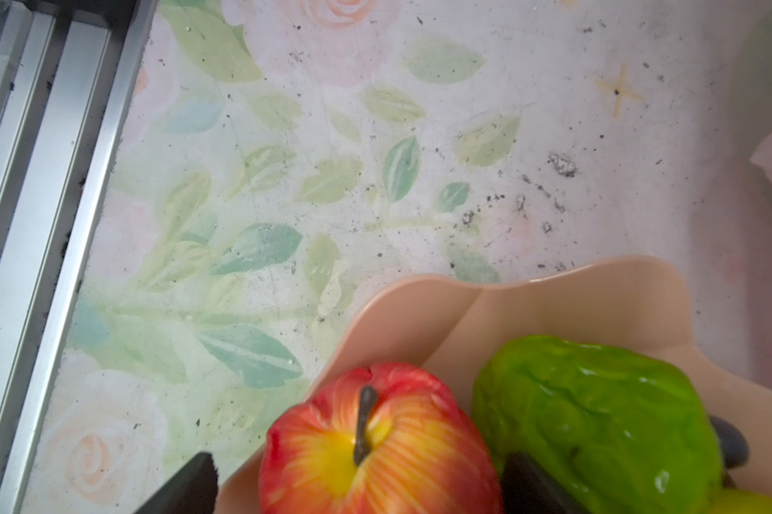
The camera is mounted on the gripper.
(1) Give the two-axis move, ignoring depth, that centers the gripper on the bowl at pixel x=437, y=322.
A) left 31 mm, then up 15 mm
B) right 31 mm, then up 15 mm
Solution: B) right 31 mm, then up 15 mm
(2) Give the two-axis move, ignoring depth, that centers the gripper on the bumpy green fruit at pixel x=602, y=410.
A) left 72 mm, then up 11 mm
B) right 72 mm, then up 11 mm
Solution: B) right 72 mm, then up 11 mm
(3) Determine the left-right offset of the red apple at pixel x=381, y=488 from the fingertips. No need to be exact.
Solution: right 6 mm
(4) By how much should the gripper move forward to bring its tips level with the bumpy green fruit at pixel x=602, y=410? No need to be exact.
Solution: 10 mm
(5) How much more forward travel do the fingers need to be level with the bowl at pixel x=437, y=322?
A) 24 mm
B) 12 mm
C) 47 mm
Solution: C) 47 mm
